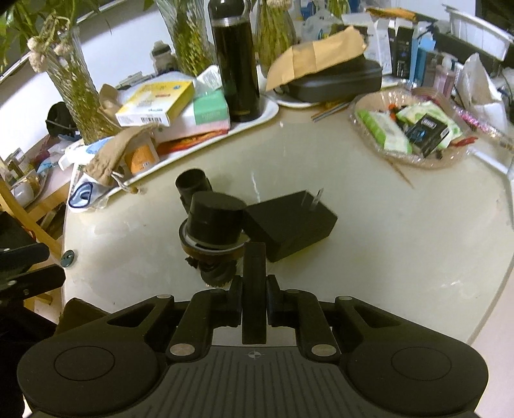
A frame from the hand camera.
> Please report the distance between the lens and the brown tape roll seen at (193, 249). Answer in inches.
8.9 inches, roughly.
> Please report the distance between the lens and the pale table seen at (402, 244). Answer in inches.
That's 9.5 inches.
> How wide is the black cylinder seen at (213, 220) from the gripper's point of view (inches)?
The black cylinder seen at (213, 220): about 2.2 inches.
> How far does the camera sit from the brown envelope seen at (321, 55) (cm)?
About 34.3 centimeters.
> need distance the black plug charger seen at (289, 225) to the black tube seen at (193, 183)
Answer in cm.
About 13.1 centimeters, straight-line.
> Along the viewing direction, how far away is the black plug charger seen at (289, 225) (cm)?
Depth: 22.0 centimeters.
